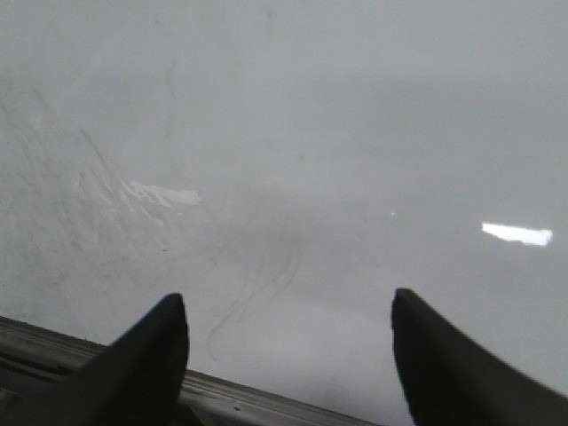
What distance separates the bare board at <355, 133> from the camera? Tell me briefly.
222 millimetres.
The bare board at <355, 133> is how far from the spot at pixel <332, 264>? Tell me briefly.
Somewhere around 69 millimetres.
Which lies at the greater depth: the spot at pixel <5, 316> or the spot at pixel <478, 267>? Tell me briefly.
My answer is the spot at pixel <5, 316>.
